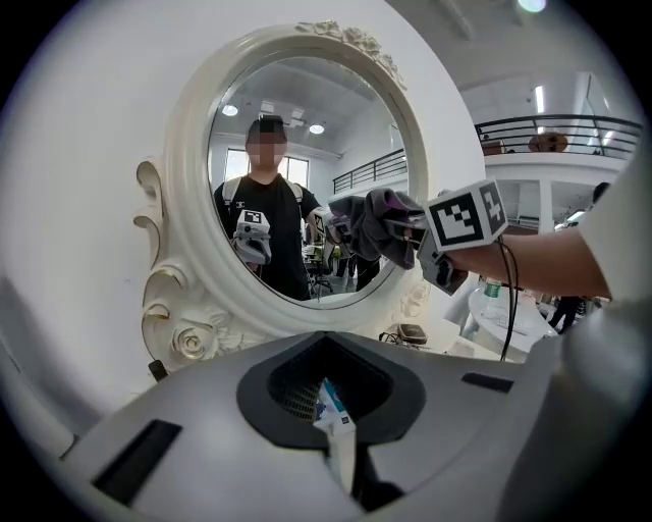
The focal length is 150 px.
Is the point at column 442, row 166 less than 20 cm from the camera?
No.
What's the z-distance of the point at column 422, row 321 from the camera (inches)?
Around 16 in.
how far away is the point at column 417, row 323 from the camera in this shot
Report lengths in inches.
Around 16 in.
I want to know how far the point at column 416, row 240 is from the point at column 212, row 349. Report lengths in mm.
Around 329 mm.
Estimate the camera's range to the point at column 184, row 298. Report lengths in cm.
Around 15 cm.
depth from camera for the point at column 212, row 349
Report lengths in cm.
Around 16 cm.
